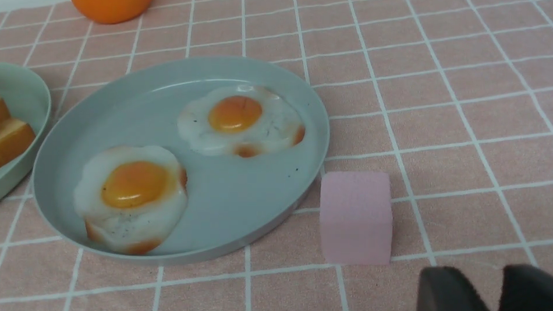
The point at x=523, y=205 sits 11 in from the camera.
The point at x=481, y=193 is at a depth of 12 in.
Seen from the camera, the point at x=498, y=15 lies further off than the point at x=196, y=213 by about 5 in.
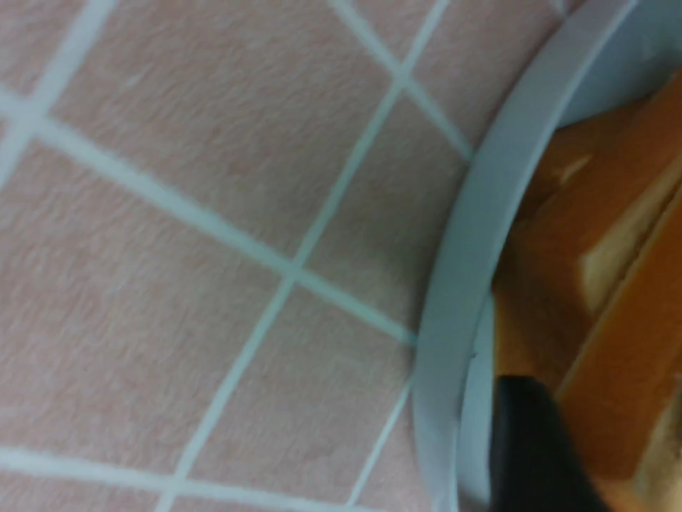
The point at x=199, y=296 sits 4 in from the camera.
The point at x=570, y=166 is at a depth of 5 in.
